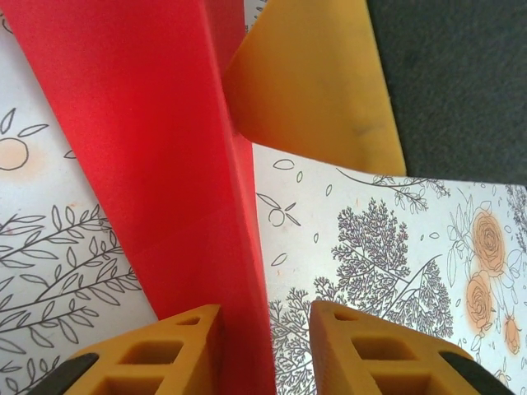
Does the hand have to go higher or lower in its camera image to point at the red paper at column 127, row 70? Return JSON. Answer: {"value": "up"}
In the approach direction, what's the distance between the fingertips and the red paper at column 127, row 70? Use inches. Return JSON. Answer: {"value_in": 1.0}
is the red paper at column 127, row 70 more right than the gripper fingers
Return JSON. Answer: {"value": false}
